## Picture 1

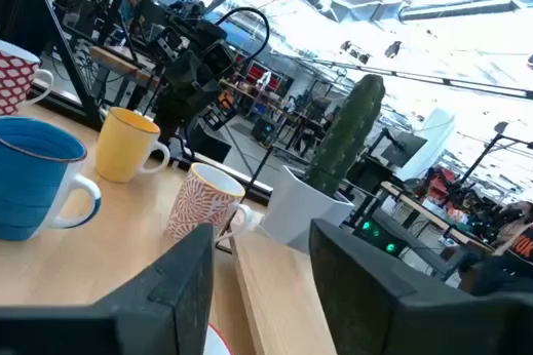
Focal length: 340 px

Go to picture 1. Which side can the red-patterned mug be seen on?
left
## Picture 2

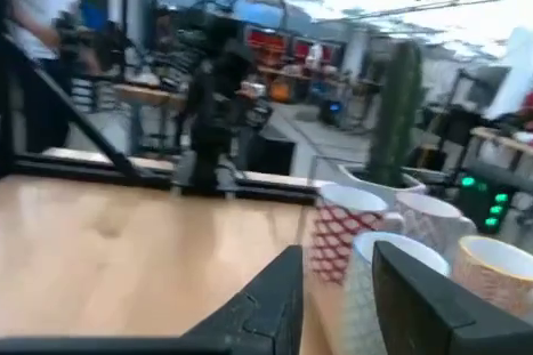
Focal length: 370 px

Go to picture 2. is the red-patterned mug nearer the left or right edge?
right
